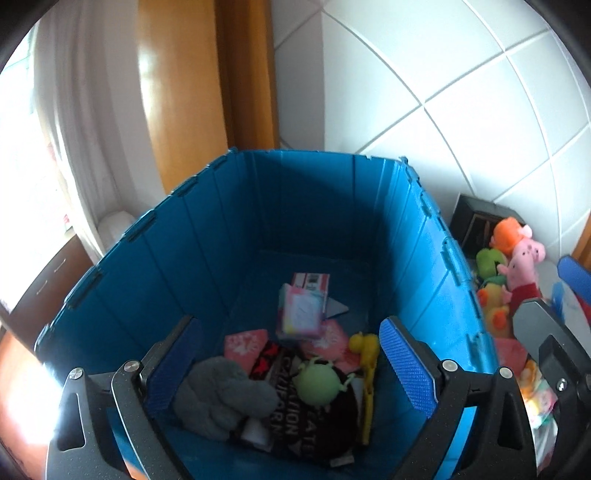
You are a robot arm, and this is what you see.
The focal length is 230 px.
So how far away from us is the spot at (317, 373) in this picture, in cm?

29.0cm.

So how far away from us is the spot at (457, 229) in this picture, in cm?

61.3cm.

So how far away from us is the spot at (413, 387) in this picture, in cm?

7.1cm.

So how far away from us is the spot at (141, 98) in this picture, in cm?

66.2cm.

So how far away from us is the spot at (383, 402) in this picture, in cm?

26.6cm.

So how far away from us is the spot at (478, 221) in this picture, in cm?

52.0cm.

